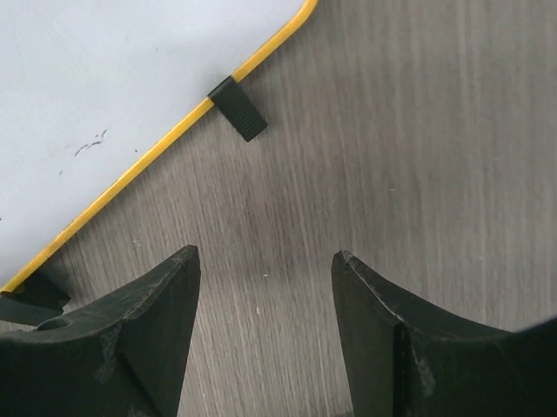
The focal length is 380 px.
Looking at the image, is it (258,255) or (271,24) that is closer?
(271,24)

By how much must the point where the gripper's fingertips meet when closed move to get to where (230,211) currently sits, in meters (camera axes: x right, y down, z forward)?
(-0.020, -0.018, 0.050)

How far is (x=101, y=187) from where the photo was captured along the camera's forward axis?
0.194 m

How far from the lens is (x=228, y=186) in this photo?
0.644 ft

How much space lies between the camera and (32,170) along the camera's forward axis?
191mm

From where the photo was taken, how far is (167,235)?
0.201 meters

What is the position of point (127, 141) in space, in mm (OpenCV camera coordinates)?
(-76, -34, 189)

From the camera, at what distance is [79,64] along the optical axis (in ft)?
0.592

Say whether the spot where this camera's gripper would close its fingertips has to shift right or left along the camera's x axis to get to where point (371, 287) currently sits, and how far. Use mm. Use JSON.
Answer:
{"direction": "right", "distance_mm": 31}

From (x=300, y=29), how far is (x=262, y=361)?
0.182 meters

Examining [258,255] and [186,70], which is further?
[258,255]

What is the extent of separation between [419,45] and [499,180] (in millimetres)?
83

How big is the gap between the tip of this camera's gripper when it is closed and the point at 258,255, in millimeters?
57

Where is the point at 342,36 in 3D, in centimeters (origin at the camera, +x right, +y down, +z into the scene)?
(3.1, -8.3, 18.3)

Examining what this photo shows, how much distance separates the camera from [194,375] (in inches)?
8.68

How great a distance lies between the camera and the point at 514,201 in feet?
0.670

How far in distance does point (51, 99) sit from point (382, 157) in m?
0.169

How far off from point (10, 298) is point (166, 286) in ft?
0.443

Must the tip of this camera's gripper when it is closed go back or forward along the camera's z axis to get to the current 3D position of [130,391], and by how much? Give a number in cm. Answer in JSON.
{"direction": "back", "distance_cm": 7.0}

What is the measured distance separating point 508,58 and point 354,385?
17.4 cm

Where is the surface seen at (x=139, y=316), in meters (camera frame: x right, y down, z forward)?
(-0.031, 0.025, 0.084)

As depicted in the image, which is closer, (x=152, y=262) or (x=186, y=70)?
(x=186, y=70)

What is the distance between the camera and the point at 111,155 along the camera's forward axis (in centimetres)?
19.0

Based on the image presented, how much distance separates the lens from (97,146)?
7.44 inches

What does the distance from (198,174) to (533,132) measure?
0.175 meters
